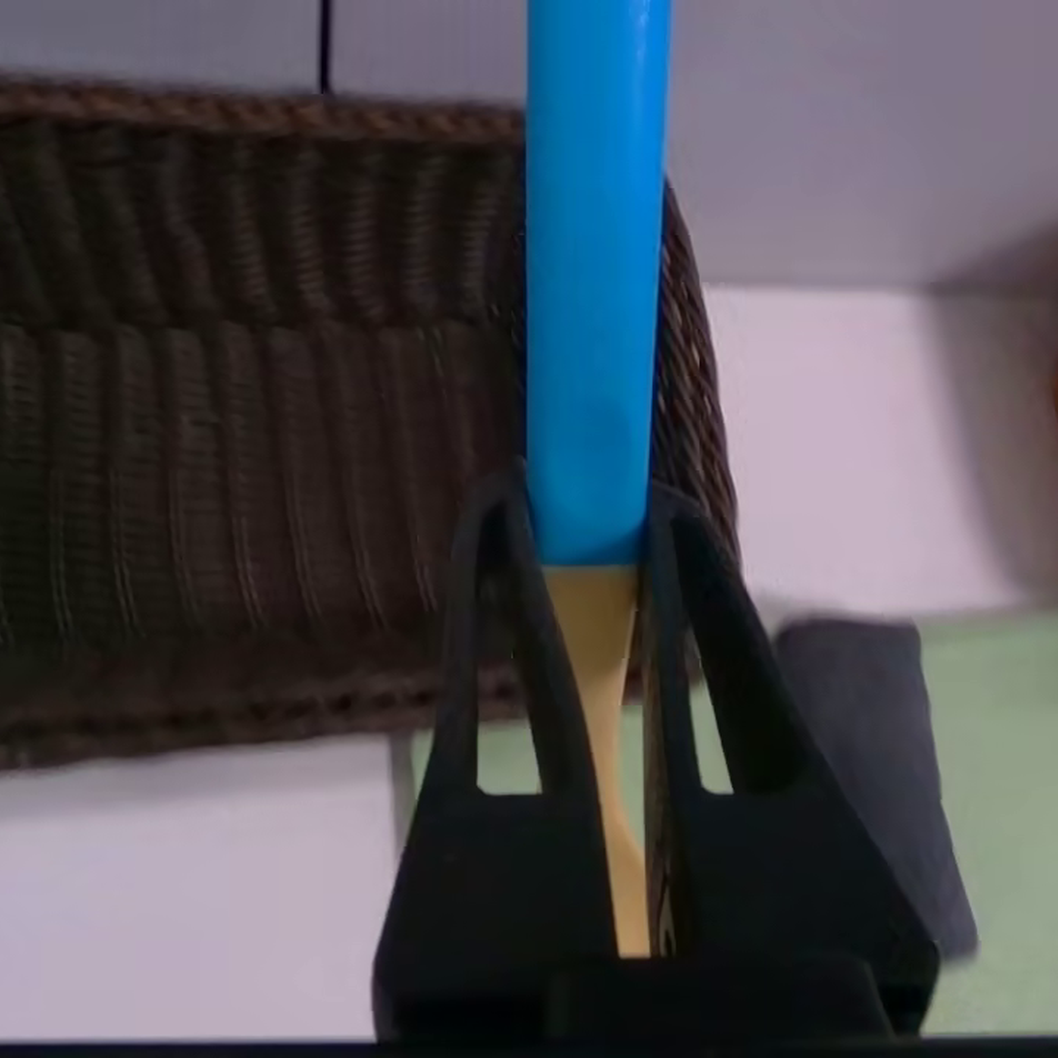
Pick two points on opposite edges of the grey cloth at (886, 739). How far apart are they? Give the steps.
True size ≈ 12.4 cm
Endpoints: (836, 619), (974, 948)
Apparent size = √((974 - 836)² + (948 - 619)²) = 357 px
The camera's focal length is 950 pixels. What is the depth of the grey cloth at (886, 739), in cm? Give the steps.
Depth = focal length · true size / apparent size = 950 · 12.4 / 357 = 33.0 cm
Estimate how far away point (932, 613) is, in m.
0.41
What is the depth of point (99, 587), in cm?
33.9
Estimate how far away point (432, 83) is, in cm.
30.7
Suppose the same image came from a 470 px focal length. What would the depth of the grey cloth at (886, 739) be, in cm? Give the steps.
Depth = focal length · true size / apparent size = 470 · 12.4 / 357 = 16.3 cm
